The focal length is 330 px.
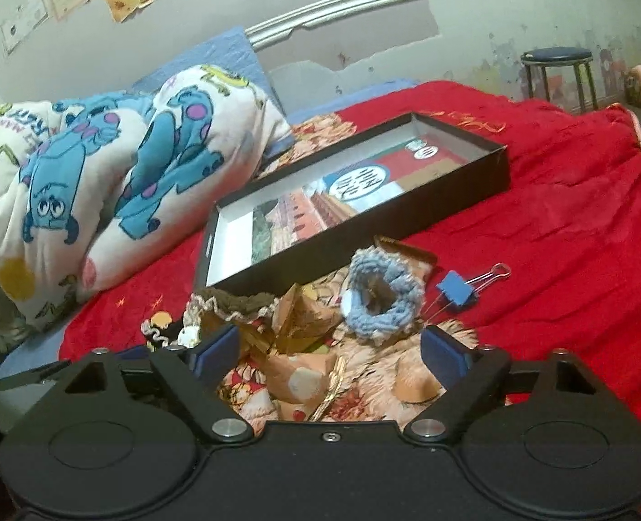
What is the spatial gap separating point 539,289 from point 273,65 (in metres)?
1.198

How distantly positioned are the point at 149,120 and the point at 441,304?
2.111 feet

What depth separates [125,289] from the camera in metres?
0.450

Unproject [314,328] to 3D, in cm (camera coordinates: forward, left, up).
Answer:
(22.9, 0.4, -4.6)

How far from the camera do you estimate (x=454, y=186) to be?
27.7cm

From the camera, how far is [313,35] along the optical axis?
1.040m

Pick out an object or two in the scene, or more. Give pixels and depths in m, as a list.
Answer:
- blue scrunchie [384,302]: 0.229 m
- open black box [495,166]: 0.272 m
- stool [557,56]: 0.796 m
- blue binder clip [457,288]: 0.208 m

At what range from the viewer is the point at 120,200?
49.8 centimetres

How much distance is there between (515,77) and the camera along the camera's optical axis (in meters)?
1.187

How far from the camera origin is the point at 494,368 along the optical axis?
7.6 centimetres

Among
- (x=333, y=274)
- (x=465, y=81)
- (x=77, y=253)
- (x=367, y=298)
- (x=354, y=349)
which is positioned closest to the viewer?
(x=354, y=349)

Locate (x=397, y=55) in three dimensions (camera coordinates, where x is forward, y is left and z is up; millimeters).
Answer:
(1110, -295, 789)

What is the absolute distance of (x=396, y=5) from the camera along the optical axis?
100.3 cm

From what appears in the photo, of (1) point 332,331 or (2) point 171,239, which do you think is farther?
(2) point 171,239

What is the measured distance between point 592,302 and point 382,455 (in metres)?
0.187

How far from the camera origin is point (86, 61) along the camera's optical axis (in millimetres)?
923

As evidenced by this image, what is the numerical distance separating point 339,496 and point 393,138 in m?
0.471
